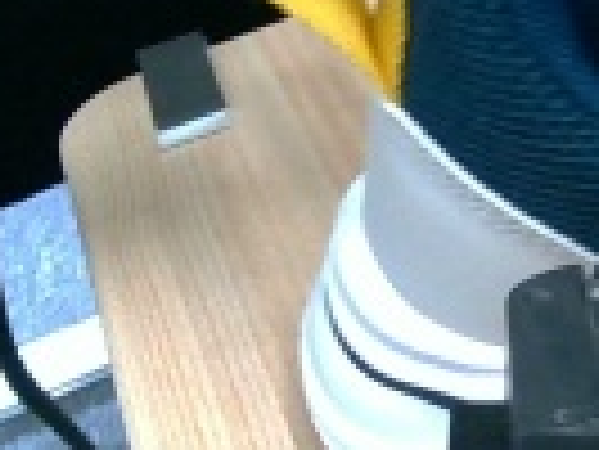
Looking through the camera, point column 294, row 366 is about 8.2 inches away.
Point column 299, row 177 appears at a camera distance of 10.0 inches.
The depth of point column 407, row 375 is 6.0 inches.
